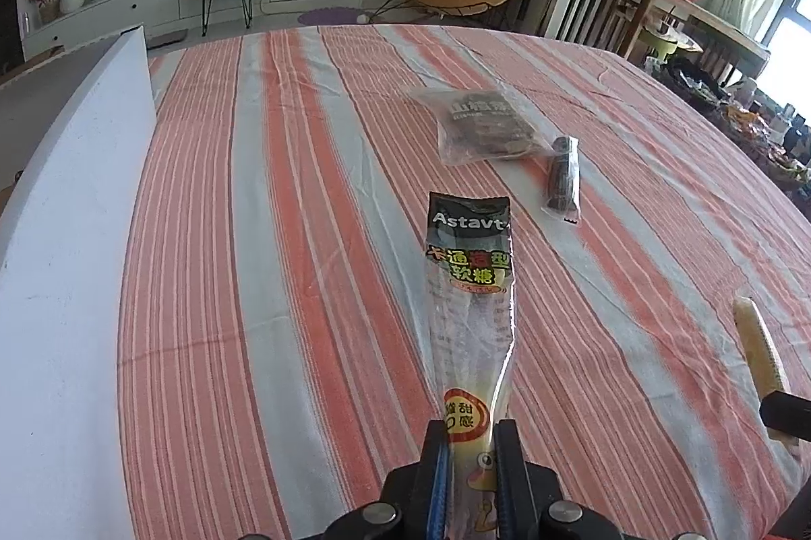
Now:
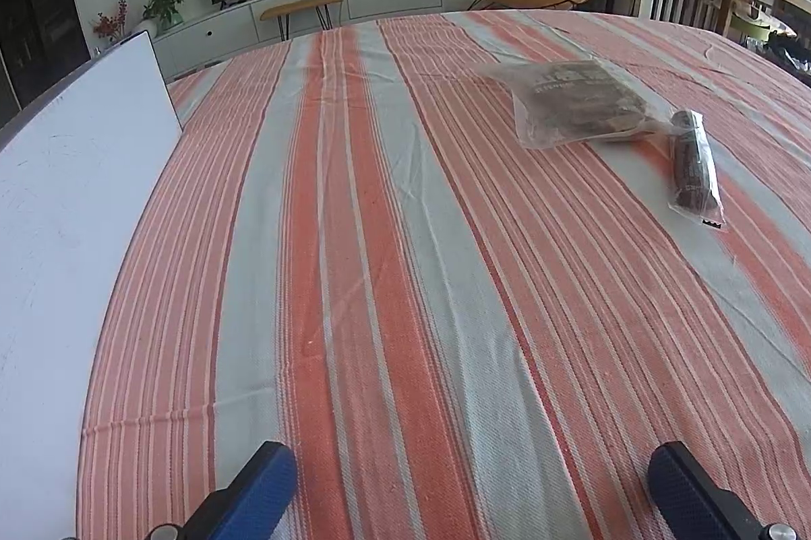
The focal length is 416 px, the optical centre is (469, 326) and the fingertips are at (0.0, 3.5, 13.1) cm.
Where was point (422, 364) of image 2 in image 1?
[385, 302]
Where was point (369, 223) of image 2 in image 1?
[337, 211]
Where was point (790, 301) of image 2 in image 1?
[624, 273]
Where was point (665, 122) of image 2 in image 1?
[547, 147]
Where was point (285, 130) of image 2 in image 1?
[257, 131]
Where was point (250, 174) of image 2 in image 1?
[234, 165]
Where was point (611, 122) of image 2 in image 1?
[506, 145]
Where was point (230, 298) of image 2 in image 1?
[240, 257]
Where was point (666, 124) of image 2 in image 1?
[547, 149]
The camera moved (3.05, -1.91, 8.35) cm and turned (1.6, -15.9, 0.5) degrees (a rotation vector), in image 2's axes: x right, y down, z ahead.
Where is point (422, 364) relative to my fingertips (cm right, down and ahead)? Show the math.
Match in image 1: (385, 302)
Lens distortion: small
Without the rotation = (385, 302) rotated by (-1.6, 15.9, -0.5) degrees = (502, 314)
Disparity in x = 502 − 422 = 80 px
Pixels from centre = 502 − 469 = 33 px
Depth = (focal length × move right − pixels from centre × move ahead) / disparity = (416 × 3.05 − 33 × 8.35) / 80 = (1268.8 − 275.55) / 80 = 993.25 / 80 = 12.4 cm
Right of the camera = (x − centre x) × depth / focal length = (422 − 469) × 12.4 / 416 = -1.4 cm
Down from the camera = (y − centre y) × depth / focal length = (364 − 326) × 12.4 / 416 = 1.1 cm
From the fingertips = (right, down, depth) − fingertips = (-1.4, 1.1, 12.4) − (0.0, 3.5, 13.1) = (-1.4, -2.4, -0.7) cm
Would closing now pinch that exact spot? no
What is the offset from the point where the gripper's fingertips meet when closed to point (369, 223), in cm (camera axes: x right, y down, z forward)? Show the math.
Match in image 1: (337, 211)
Lens distortion: too large to triangulate
Depth by eye ≈ 17.0 cm
Right of the camera ≈ -4.3 cm
Down from the camera ≈ -4.4 cm
From the fingertips = (right, down, depth) − fingertips = (-4.3, -4.4, 17.0) − (0.0, 3.5, 13.1) = (-4.3, -7.9, 3.9) cm
Would closing now pinch that exact spot? no
